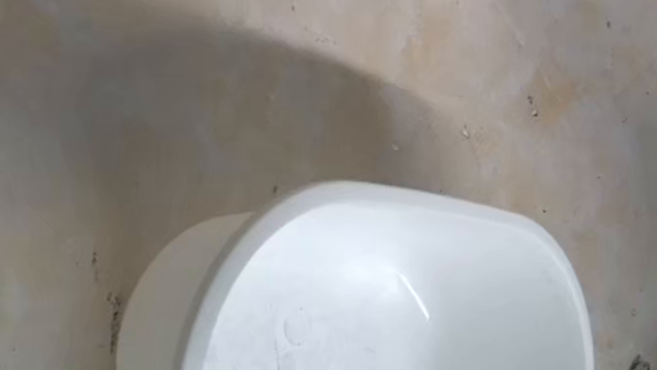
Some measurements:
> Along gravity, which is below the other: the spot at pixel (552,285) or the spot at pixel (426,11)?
The spot at pixel (426,11)
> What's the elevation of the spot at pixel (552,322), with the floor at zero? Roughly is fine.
6 centimeters
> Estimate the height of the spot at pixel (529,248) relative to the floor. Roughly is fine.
6 centimeters
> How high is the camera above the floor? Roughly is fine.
19 centimeters
